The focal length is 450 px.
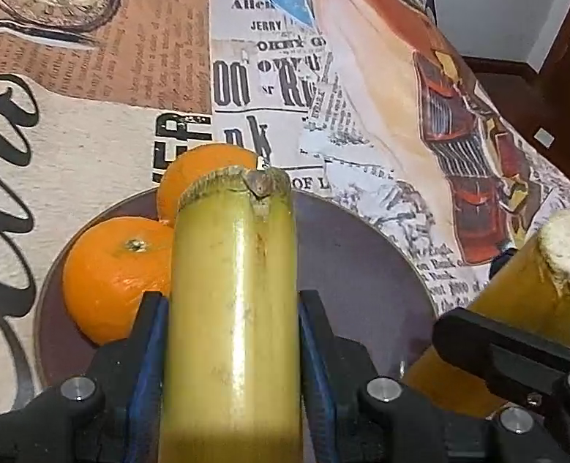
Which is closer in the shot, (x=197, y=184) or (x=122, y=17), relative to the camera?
(x=197, y=184)

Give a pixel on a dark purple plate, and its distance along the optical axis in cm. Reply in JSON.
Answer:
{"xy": [350, 260], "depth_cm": 24.8}

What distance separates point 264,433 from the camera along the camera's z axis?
86 millimetres

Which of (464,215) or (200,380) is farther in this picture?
(464,215)

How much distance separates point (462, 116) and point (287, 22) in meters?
0.192

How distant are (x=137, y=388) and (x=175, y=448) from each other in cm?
1.8

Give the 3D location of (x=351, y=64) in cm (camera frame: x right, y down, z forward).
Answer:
(6.2, -14.8, 38.3)

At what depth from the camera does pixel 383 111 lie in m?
0.368

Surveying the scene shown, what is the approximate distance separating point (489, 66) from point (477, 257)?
190.0 cm

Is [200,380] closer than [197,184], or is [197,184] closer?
[200,380]

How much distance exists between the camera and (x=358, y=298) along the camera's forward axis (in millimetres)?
233

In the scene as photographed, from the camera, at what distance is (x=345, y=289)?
0.777 ft

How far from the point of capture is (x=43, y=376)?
6.21 inches

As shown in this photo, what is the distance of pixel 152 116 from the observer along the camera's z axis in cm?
30.8

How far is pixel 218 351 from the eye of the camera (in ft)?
0.301

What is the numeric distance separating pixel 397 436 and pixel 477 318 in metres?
0.058

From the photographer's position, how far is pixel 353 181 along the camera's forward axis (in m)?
0.298

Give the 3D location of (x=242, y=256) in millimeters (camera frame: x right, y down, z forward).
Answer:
(-9, 6, 101)
